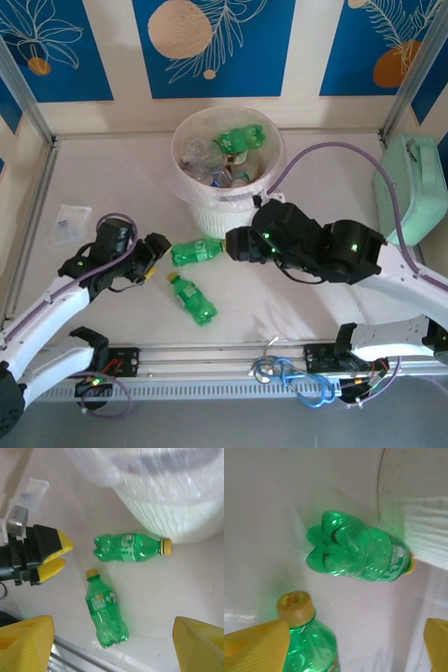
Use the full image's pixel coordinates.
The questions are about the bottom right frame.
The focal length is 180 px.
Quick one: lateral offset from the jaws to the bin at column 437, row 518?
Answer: Right by 8.1 centimetres.
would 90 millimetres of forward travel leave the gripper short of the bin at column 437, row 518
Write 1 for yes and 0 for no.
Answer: 1
